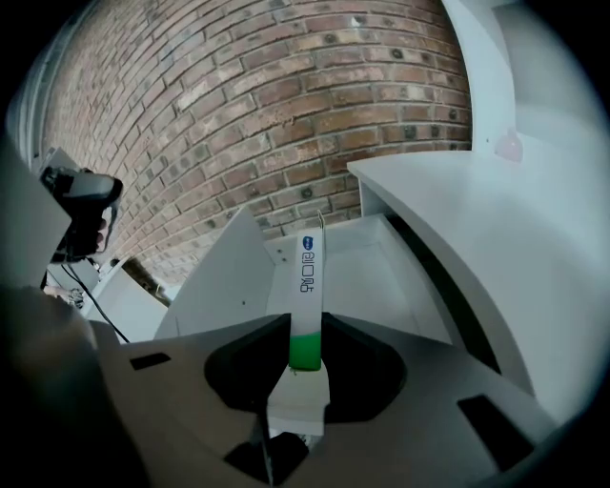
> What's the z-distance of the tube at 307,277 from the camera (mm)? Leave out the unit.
112
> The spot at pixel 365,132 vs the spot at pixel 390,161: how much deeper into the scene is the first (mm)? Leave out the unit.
101
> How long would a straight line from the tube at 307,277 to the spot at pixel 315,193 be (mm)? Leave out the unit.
378
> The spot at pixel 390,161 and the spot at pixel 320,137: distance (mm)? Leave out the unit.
211
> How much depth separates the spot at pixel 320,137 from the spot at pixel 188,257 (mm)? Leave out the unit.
290
